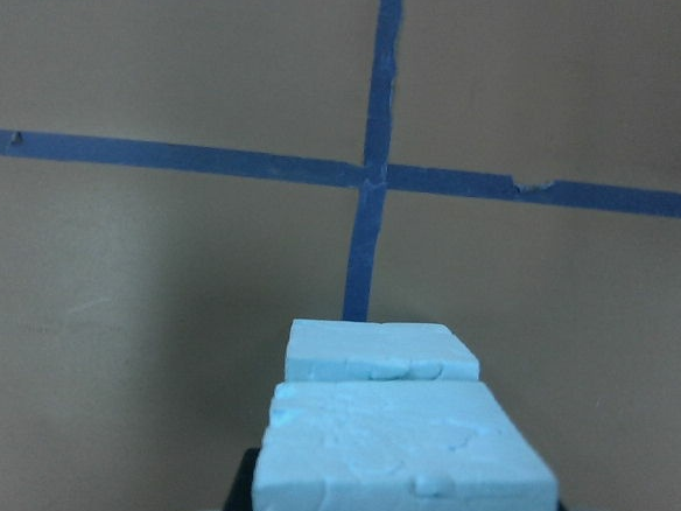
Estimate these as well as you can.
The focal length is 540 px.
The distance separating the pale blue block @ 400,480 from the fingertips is 2.0 in.
